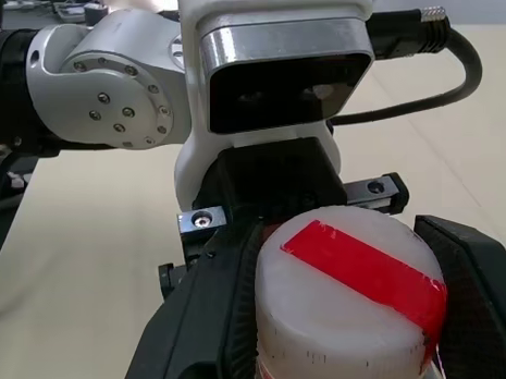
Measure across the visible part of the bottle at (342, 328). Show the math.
Physical span ~ 3.4 cm
Endpoints: (258, 328), (441, 328)
Apparent span = 441 - 258 = 183 px
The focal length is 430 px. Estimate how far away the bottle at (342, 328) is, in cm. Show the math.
Distance = focal length * physical span / apparent span = 430 * 3.4 / 183 = 8.0 cm
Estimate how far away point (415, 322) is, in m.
0.076
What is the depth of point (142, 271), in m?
0.318
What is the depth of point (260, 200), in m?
0.132
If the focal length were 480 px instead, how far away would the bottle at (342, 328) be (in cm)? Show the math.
Distance = focal length * physical span / apparent span = 480 * 3.4 / 183 = 8.9 cm
